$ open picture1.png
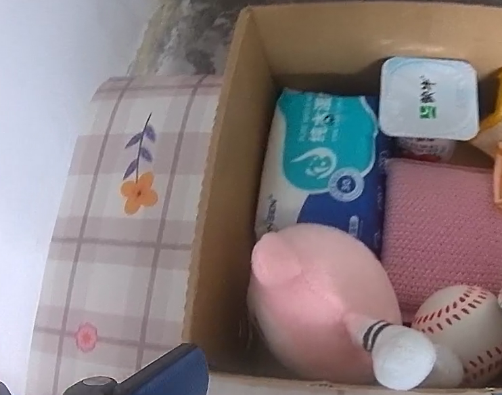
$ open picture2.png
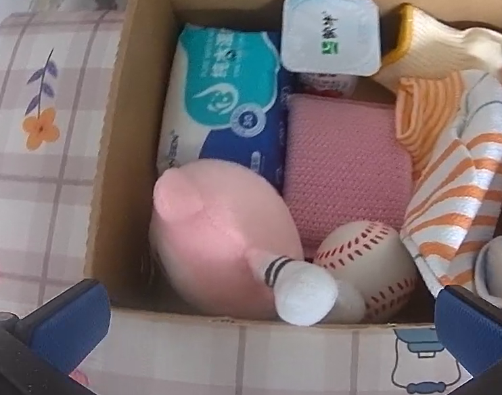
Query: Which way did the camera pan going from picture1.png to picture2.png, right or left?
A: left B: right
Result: B: right
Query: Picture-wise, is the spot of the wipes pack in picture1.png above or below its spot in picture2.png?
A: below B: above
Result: A: below
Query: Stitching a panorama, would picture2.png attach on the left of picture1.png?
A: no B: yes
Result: A: no
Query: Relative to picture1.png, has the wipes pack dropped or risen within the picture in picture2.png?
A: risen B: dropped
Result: A: risen
